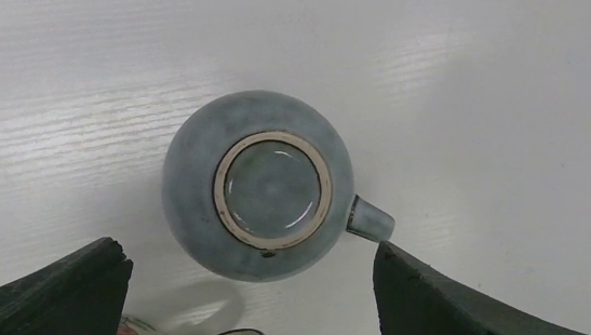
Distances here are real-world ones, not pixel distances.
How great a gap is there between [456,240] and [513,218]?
0.160 ft

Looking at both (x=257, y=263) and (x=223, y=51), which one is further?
(x=223, y=51)

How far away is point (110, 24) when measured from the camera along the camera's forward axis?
0.267 metres

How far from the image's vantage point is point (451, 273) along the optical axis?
333 millimetres

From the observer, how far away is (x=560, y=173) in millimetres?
357

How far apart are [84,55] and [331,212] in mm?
167

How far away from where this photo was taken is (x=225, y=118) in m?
0.205

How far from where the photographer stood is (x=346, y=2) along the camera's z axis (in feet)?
1.012

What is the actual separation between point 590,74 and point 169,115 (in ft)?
1.007

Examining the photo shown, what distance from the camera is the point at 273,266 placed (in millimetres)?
213

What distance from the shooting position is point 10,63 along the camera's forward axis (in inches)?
9.91

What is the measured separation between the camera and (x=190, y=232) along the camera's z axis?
0.676 feet

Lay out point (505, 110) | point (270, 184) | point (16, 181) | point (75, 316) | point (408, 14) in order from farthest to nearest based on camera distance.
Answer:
point (505, 110) → point (408, 14) → point (16, 181) → point (270, 184) → point (75, 316)

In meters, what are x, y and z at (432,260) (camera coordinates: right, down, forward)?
(0.094, 0.065, 0.328)

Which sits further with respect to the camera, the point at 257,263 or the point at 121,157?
the point at 121,157

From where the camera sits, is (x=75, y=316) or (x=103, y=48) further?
(x=103, y=48)

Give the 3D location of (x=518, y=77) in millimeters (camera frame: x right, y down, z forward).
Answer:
(156, -63, 345)

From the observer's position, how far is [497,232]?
0.343 metres

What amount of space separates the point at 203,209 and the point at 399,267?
103 millimetres

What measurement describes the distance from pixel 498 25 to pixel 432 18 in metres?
0.051

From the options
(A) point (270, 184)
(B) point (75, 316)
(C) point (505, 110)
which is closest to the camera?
(B) point (75, 316)

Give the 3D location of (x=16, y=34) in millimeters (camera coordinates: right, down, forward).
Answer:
(-155, -74, 253)

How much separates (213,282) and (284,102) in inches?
5.18
